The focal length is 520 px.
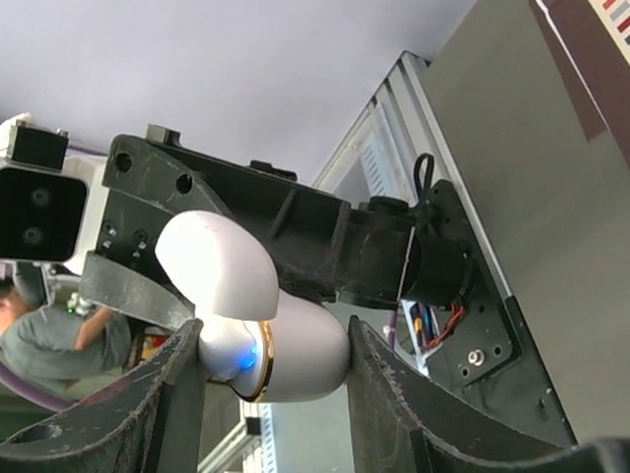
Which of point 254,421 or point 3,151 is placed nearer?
point 3,151

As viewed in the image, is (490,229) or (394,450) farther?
(490,229)

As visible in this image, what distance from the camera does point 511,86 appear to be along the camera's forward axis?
19.21 inches

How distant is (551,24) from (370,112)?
0.28 m

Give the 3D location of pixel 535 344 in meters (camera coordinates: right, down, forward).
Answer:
(0.171, 0.083, 0.407)

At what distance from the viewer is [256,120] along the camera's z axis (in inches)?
28.14

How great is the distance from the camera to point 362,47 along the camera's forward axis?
646mm

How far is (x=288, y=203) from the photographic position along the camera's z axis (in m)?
0.21

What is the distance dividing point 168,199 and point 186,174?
0.040 feet

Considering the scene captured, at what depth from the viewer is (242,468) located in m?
0.85

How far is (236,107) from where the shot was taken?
27.23 inches

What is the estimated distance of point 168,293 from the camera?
0.20 meters

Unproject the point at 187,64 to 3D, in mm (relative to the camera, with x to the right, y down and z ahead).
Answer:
(-154, -206, 631)

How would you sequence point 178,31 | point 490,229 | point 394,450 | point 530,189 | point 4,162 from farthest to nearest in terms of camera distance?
point 178,31 → point 490,229 → point 530,189 → point 4,162 → point 394,450

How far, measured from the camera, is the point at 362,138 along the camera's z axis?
71.9 centimetres

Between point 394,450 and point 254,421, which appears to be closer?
point 394,450

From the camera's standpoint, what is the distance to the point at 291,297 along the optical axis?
141 millimetres

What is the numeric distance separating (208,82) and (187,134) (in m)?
0.09

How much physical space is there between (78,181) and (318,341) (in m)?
0.16

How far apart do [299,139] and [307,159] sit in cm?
4.3

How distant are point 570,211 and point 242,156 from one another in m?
0.48

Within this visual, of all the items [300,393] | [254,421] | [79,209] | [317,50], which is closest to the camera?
[300,393]

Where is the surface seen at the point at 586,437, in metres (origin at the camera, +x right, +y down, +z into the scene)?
(0.185, 0.137, 0.355)
